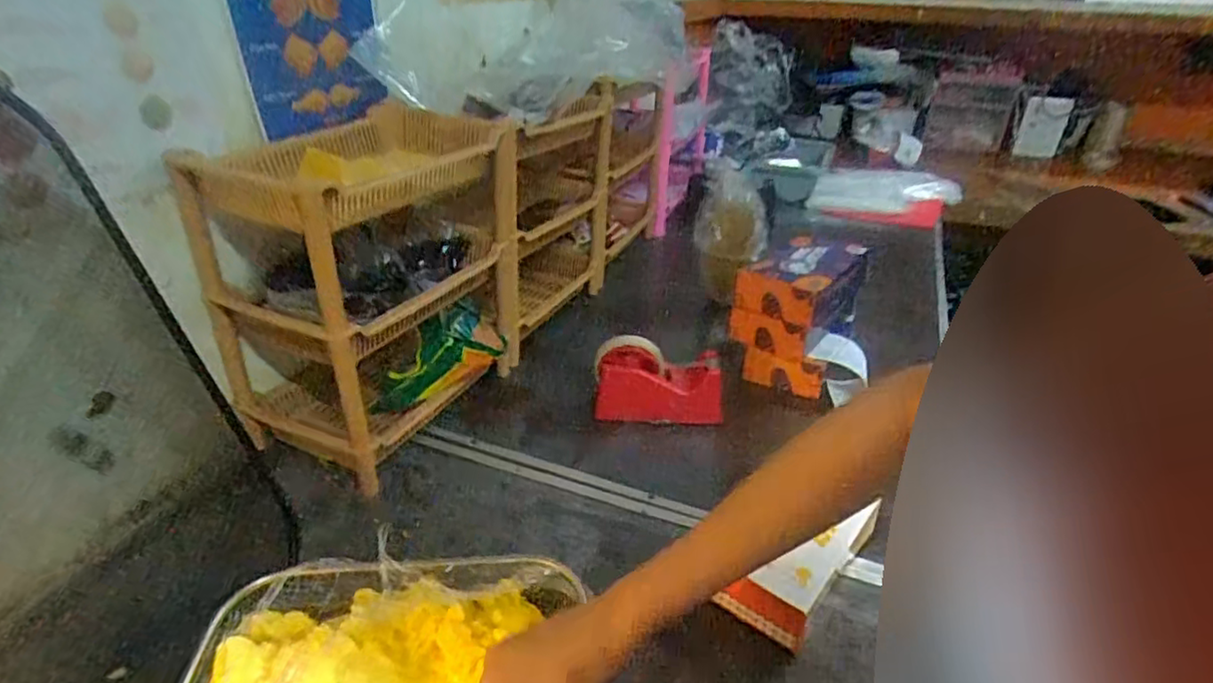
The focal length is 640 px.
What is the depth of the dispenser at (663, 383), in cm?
80.5
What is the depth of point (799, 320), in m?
0.83
